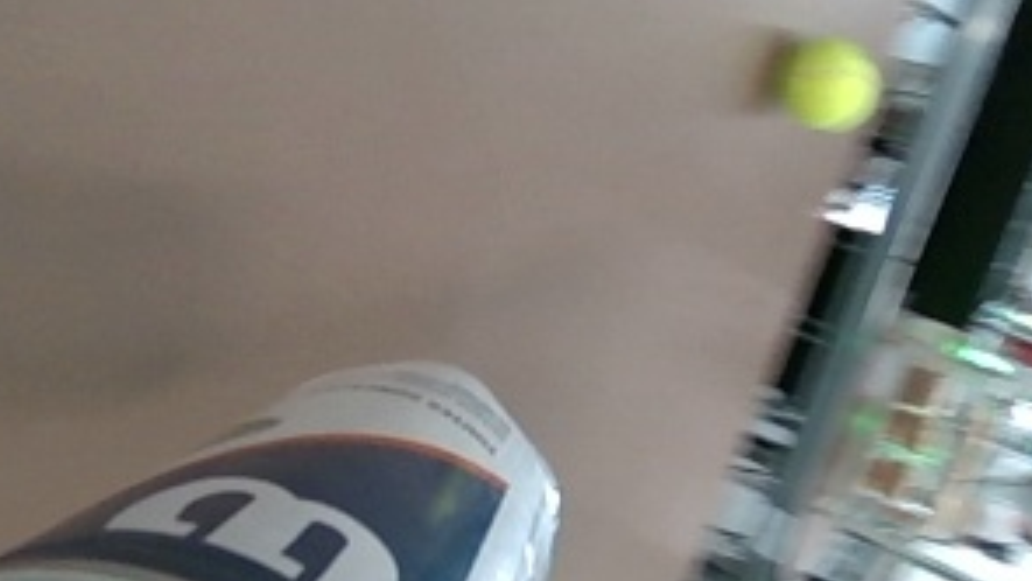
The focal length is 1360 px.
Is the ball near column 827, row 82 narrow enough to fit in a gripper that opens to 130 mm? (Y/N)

Y

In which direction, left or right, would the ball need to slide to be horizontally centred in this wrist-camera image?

left

